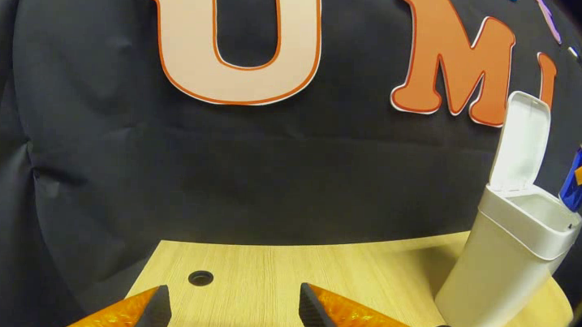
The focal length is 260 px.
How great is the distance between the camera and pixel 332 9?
15.47 inches

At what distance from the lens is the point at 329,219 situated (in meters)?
0.601

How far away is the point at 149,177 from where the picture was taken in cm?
51.9

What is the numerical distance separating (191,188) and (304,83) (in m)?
0.348

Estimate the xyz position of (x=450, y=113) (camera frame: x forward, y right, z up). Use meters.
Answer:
(0.486, 0.359, 0.126)

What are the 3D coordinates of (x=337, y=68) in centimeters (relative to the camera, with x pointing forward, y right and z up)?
(44.4, 9.2, 19.5)

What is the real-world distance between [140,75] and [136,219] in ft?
1.282

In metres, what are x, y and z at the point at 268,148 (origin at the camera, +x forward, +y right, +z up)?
(0.509, -0.044, 0.035)

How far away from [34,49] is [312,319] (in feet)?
1.927

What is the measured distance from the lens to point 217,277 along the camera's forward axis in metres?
0.516

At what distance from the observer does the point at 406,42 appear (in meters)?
0.419

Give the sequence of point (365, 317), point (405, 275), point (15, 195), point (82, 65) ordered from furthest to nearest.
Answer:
point (405, 275) > point (82, 65) > point (15, 195) > point (365, 317)

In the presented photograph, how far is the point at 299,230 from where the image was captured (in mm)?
612

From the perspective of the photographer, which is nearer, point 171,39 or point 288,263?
point 171,39

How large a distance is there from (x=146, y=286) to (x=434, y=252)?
75.4 cm

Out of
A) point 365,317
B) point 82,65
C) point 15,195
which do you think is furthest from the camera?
point 82,65

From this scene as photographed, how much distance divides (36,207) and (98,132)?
0.723ft

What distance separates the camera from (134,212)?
531mm

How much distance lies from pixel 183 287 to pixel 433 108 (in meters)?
0.690

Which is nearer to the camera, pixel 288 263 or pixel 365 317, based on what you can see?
pixel 365 317

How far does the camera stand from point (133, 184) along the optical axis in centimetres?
51.4

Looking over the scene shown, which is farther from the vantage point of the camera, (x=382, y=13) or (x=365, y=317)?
(x=382, y=13)

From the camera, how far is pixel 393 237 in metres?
0.647
